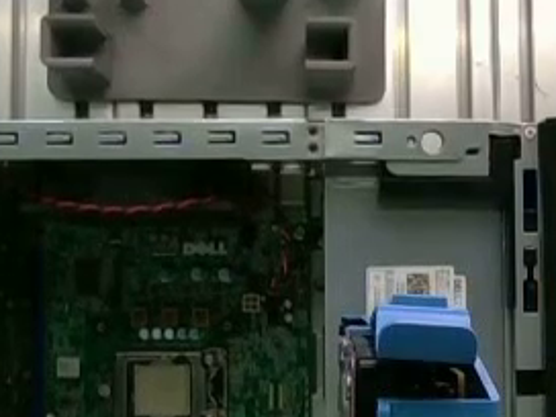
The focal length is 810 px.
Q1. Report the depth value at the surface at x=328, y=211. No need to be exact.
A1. 14 inches

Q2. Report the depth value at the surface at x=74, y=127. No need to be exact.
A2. 13 inches

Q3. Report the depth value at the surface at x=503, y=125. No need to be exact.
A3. 13 inches

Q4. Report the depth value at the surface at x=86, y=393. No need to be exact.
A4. 19 inches

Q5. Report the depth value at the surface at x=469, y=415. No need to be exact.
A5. 5 inches

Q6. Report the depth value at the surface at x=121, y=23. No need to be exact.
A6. 20 inches

